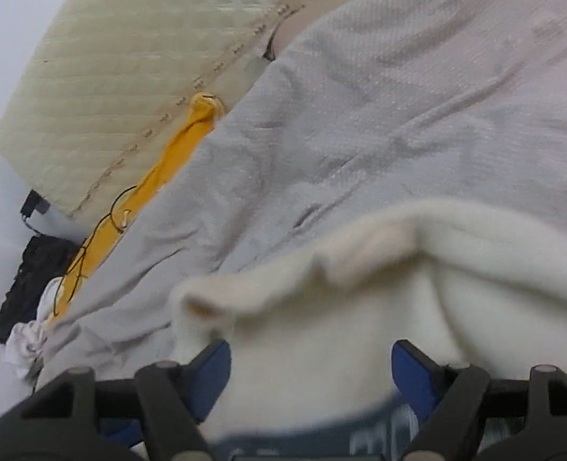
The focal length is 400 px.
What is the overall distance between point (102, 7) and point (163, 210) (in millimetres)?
515

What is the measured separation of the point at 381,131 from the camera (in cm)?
41.5

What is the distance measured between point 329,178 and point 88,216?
2.947 ft

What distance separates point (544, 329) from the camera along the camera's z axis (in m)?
0.152

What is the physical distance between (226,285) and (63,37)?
836 millimetres

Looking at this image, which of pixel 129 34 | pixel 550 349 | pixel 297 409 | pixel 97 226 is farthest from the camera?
pixel 97 226

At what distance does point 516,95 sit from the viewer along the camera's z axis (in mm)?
310

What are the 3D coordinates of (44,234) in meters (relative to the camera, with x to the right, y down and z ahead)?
(-0.887, 0.003, 1.274)

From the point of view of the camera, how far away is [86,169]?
38.46 inches

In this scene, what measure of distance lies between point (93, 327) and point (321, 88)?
0.541 meters

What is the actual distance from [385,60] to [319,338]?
31.4 cm

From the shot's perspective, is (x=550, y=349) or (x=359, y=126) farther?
(x=359, y=126)

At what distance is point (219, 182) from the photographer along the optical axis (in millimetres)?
554

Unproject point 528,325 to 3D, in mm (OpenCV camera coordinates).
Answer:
(117, 44, 159)

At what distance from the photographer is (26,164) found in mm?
989

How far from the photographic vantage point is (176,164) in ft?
2.583

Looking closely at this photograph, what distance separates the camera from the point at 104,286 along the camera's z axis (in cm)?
63.8

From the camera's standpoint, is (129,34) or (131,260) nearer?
(131,260)

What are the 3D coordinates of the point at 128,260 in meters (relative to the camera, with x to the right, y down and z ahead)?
(-0.263, 0.047, 0.631)

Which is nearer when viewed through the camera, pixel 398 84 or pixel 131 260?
pixel 398 84

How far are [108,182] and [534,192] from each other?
1.007 metres

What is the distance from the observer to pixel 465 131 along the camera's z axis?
1.090ft

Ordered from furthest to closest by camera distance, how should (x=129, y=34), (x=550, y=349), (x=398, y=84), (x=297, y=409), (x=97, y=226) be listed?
(x=97, y=226)
(x=129, y=34)
(x=398, y=84)
(x=297, y=409)
(x=550, y=349)
